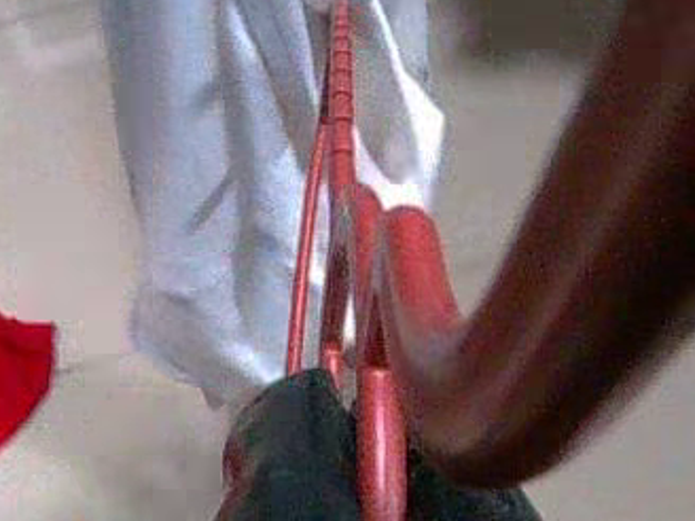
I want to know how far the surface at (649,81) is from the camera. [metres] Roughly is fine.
The surface at (649,81) sits about 0.06 metres away.
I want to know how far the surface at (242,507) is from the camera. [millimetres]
I'd say 67 millimetres.
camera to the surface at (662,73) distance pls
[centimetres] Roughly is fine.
Approximately 6 centimetres.
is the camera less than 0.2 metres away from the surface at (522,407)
Yep.
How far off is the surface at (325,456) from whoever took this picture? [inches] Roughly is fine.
Roughly 3 inches from the viewpoint.
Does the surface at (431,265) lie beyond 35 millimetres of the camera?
Yep.
